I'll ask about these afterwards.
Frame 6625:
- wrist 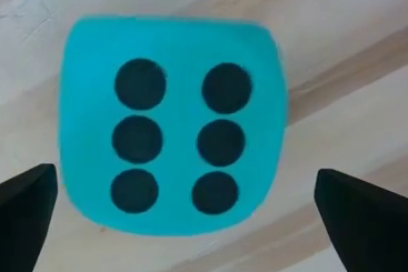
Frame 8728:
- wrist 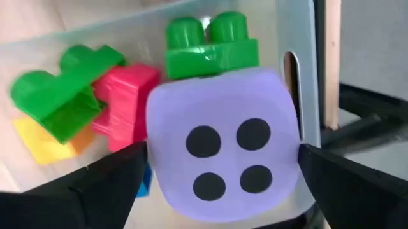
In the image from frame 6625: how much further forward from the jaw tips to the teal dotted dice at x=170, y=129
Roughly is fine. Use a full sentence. Only counting the approach direction, the teal dotted dice at x=170, y=129 is forward of the fingertip plane by 17 mm.
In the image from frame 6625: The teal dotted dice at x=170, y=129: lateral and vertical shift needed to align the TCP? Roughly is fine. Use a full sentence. The gripper is lined up with the teal dotted dice at x=170, y=129 once it moves 5 mm left and 9 mm up.
